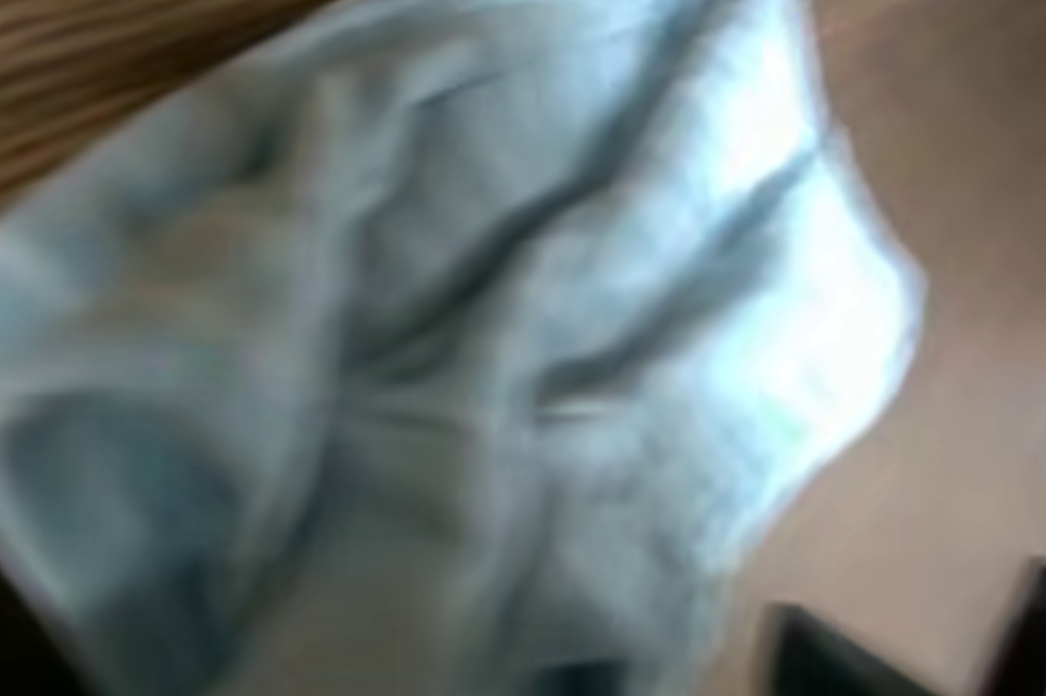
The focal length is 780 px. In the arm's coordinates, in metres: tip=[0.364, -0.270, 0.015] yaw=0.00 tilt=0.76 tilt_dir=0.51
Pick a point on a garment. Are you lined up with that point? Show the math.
Garment: pixel (387, 377)
Spot straight below the gripper: (406, 614)
Error right in the picture: about 0.005 m, after correcting for the viewing angle (in raw pixels, the point is left of the landing spot)
Error up in the picture: about 0.031 m
Picture right, in the arm's axes = (cos(yaw), sin(yaw)) = (cos(0.00), sin(0.00)) = (1.000, 0.000)
Picture up, in the arm's axes = (-sin(yaw), cos(yaw)) = (0.000, 1.000)
Move = error right * picture right + error up * picture up = 0.005 * (1.000, 0.000) + 0.031 * (0.000, 1.000) = (0.005, 0.031) m
New position = tip + move = (0.364, -0.270) + (0.005, 0.031) = (0.369, -0.239) m
Distance to move = sqrt(0.005^2 + 0.031^2) = 0.031 m
Lined up (within 0.02 m)? 0.031 >= 0.02, so no
